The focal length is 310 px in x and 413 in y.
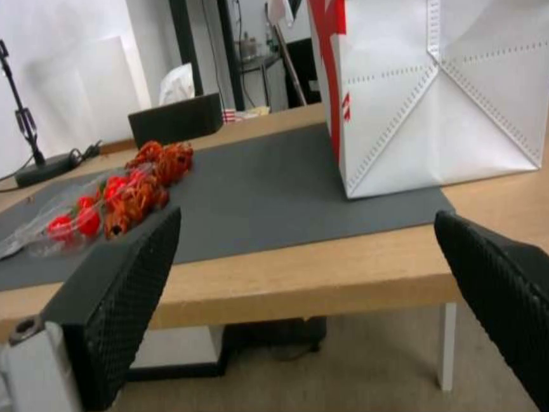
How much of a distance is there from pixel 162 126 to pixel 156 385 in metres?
0.886

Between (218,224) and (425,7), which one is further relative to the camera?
(218,224)

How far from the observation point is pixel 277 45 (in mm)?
2792

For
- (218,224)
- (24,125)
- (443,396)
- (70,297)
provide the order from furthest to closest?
(443,396) > (24,125) > (218,224) > (70,297)

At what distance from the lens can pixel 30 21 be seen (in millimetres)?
897

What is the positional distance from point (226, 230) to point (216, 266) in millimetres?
58

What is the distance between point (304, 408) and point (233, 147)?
2.568 ft

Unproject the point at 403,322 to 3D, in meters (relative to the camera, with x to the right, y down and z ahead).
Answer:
(0.543, 0.367, 1.289)

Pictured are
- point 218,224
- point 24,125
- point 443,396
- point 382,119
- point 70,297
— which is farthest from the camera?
point 443,396

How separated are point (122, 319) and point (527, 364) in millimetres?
104

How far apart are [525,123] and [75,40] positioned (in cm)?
106.5

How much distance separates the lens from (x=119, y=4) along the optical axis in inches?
33.36

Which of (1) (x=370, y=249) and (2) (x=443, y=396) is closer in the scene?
(1) (x=370, y=249)

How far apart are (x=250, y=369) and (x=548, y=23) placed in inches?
48.08

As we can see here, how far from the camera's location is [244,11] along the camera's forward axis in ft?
8.830

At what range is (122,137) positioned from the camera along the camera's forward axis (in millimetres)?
935

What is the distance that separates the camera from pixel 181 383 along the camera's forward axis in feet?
4.203

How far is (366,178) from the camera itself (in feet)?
1.061

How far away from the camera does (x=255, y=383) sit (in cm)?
120.7

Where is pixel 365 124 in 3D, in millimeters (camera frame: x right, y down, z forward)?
(92, -61, 307)

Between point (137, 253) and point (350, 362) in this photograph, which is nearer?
point (137, 253)

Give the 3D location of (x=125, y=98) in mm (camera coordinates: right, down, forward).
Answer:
(-428, -234, 889)

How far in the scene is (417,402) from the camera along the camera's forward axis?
1.020 meters
